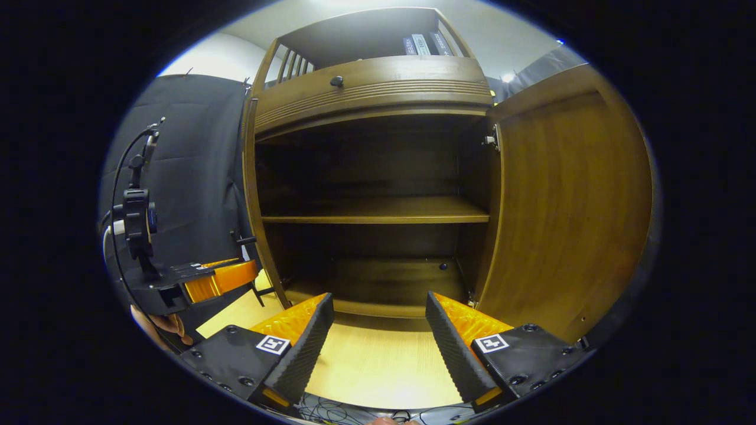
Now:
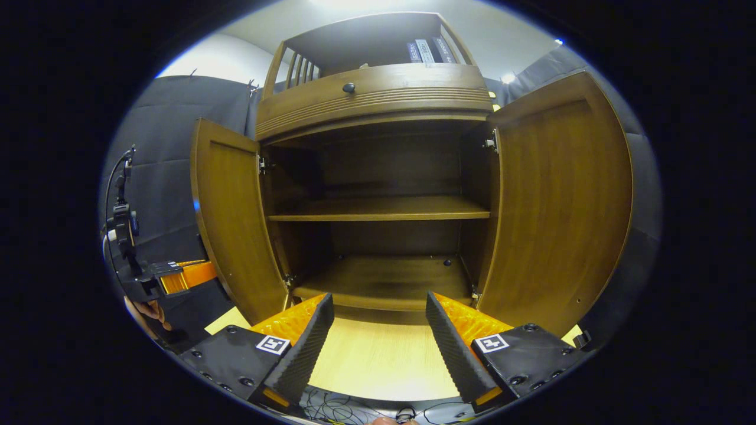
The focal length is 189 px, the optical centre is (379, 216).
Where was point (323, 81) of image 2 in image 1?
[314, 75]
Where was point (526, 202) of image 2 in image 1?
[530, 203]
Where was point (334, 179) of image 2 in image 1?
[327, 178]
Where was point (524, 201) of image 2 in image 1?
[528, 203]
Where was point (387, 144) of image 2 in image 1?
[381, 143]
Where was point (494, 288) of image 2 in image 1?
[492, 296]
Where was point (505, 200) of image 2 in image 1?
[506, 201]
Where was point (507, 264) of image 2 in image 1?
[507, 271]
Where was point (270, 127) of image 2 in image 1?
[259, 124]
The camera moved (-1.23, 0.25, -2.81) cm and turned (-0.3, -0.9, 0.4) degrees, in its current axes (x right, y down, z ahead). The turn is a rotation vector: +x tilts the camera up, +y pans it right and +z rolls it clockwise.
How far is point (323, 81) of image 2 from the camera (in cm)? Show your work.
Match in image 1: (314, 75)
Lens distortion: too large to triangulate
Estimated depth ≈ 31.2 cm
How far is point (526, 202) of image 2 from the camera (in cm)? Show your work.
Match in image 1: (530, 203)
Lens distortion: too large to triangulate
Estimated depth ≈ 21.8 cm
